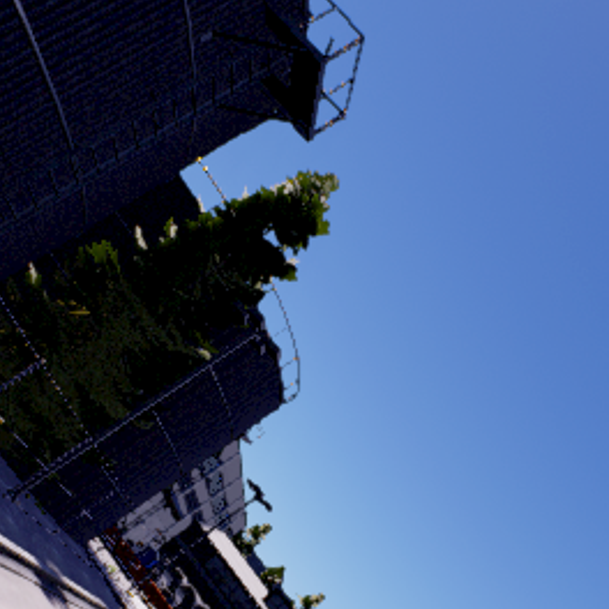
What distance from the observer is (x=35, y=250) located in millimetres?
18517

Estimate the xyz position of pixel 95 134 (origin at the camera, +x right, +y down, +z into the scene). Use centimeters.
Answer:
(-444, -338, 1611)

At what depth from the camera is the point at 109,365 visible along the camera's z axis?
25064 millimetres

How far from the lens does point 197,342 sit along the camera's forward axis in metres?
29.2

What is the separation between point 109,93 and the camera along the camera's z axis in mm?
15610

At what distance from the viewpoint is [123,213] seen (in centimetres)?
3037

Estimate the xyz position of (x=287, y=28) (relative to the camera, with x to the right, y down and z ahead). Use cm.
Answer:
(-46, -549, 1676)

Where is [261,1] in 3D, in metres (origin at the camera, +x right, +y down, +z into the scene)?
(-1.00, -6.07, 16.86)

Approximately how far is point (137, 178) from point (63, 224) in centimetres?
216

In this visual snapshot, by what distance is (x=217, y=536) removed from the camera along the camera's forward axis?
7355 centimetres

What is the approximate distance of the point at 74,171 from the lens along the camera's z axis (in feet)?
52.1

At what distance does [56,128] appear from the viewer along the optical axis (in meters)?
15.2

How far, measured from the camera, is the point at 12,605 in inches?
512
